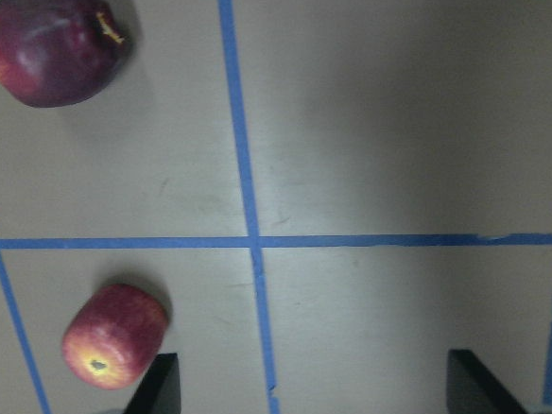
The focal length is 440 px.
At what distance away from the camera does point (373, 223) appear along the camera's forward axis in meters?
0.34

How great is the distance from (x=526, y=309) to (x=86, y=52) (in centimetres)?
37.9

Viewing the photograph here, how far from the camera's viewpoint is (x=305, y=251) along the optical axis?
14.15 inches

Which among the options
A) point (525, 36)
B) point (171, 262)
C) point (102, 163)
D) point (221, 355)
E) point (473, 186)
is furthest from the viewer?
point (221, 355)

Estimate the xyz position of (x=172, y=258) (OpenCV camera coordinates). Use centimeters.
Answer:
(-8.9, 4.4, 37.7)

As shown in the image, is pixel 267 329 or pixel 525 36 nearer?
pixel 525 36

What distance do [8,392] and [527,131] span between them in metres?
0.53

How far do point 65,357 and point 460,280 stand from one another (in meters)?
0.33

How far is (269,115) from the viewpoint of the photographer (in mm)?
326

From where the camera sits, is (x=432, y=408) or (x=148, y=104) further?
(x=432, y=408)

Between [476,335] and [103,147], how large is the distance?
0.34 metres

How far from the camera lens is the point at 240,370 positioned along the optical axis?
1.338 ft

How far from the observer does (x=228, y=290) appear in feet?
1.25

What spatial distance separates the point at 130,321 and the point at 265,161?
0.17m

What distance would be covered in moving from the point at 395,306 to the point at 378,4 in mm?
233

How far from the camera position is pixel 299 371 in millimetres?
400

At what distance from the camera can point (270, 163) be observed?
0.34 m

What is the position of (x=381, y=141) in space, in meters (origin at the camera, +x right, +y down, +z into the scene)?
(0.078, -0.048, 0.323)

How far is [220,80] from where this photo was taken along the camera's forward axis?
32.1cm

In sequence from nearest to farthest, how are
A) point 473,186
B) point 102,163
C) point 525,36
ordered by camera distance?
point 525,36
point 473,186
point 102,163

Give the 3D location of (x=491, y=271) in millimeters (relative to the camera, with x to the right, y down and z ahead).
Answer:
(170, 51, 346)

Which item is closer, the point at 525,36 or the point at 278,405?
the point at 525,36

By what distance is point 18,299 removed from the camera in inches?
16.15
